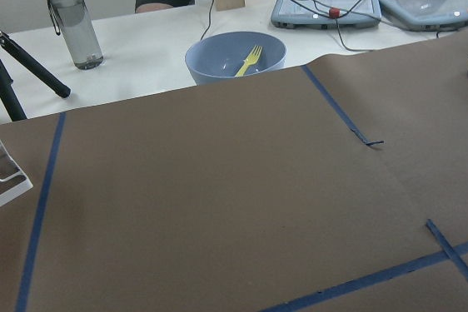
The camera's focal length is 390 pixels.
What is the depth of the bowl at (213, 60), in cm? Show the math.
Actual span: about 19.4 cm
Opposite edges: (185, 63), (284, 45)
Span in the image = sqrt((284 - 185)^2 + (63 - 45)^2) = 101 px
Distance from the camera = focal length * actual span / span in the image = 390 * 19.4 / 101 = 74.9 cm
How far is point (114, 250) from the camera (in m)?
0.40
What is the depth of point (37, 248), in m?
0.40
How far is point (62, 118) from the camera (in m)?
0.59
